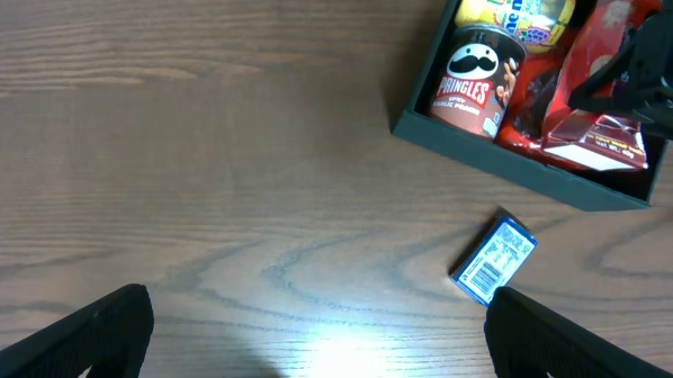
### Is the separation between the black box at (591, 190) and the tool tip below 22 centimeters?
nope

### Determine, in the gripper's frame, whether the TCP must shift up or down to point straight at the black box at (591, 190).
down

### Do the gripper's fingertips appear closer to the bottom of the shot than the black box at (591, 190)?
yep

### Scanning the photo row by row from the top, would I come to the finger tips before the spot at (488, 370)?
yep

